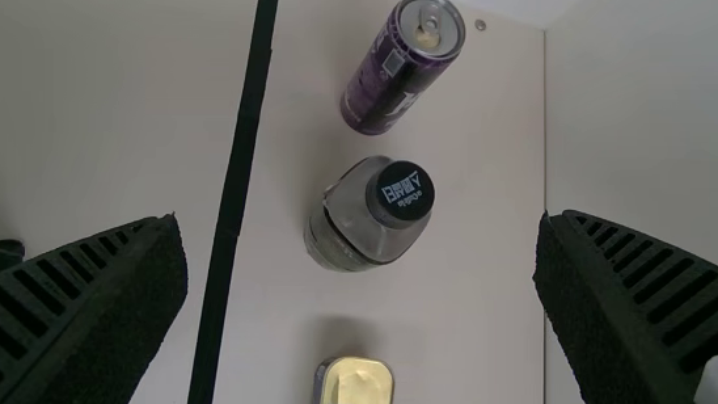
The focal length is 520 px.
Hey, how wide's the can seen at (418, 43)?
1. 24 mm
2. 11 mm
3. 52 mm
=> 3
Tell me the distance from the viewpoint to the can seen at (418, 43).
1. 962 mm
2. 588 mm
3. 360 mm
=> 3
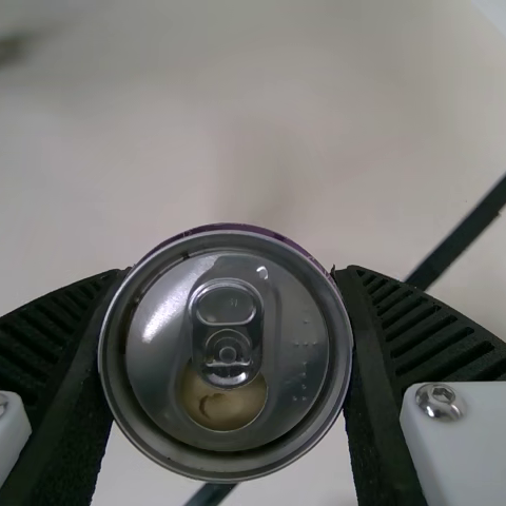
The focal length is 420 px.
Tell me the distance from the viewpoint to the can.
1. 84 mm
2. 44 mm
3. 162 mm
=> 1
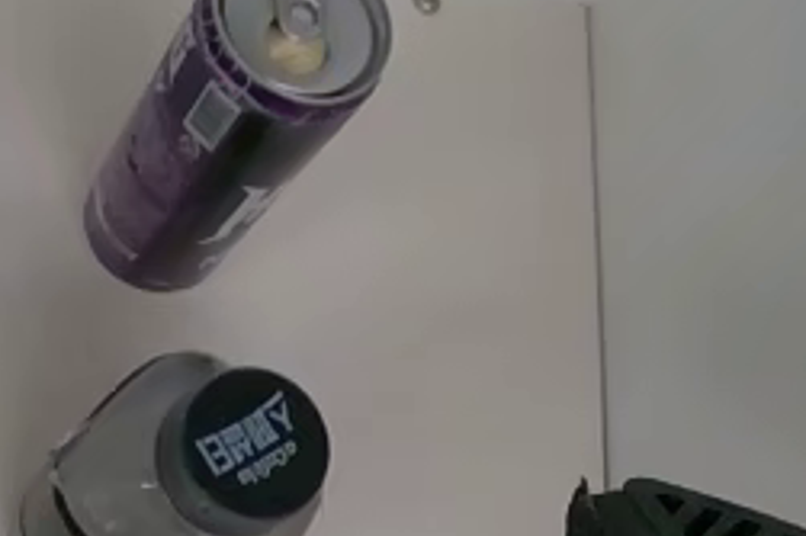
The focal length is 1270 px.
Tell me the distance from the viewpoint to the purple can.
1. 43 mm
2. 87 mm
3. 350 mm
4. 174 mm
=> 3
